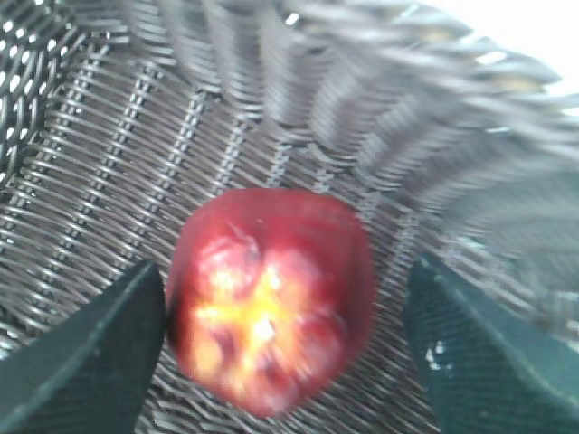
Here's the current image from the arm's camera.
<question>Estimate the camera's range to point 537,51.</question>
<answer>About 20.2 cm.</answer>
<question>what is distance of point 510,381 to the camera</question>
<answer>7.1 cm.</answer>
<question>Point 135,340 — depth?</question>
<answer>Point 135,340 sits about 9.9 cm away.</answer>
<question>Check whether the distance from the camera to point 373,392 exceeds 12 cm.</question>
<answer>Yes.</answer>
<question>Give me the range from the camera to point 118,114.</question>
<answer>I'd estimate 19.4 cm.</answer>
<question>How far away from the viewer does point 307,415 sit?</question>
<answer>I'd estimate 20.6 cm.</answer>
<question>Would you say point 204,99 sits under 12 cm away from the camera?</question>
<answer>No.</answer>
